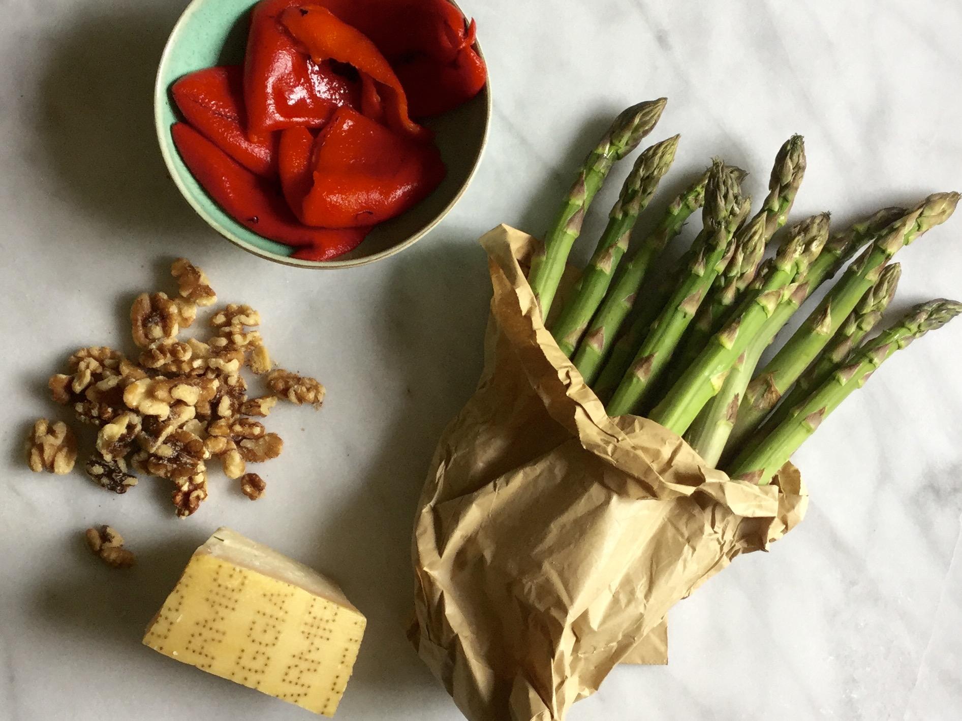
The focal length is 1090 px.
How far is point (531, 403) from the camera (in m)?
0.444
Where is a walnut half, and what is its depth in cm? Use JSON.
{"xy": [296, 387], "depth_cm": 45.9}
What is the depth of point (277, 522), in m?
0.467
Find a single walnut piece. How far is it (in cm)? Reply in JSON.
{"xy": [178, 457], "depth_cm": 45.1}
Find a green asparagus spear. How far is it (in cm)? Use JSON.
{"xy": [687, 291], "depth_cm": 43.9}
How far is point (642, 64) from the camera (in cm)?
48.3
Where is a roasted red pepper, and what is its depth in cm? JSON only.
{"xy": [255, 198], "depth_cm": 43.0}
